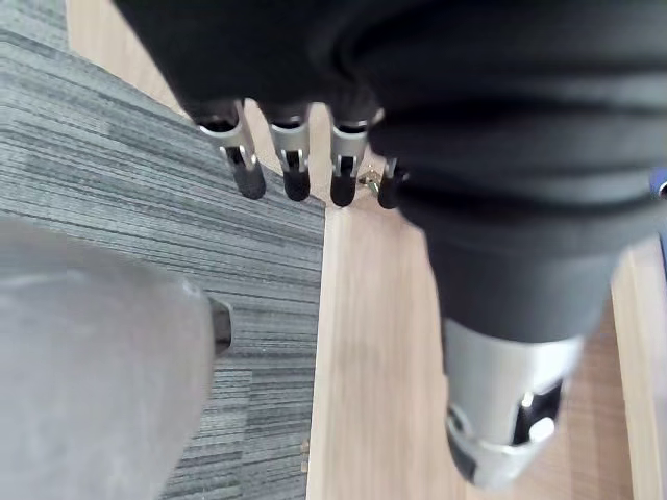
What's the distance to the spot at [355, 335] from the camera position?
548 millimeters

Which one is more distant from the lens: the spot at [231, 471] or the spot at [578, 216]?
The spot at [231, 471]

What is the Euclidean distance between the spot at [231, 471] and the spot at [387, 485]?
262 millimeters

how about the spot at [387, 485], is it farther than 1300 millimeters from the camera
No

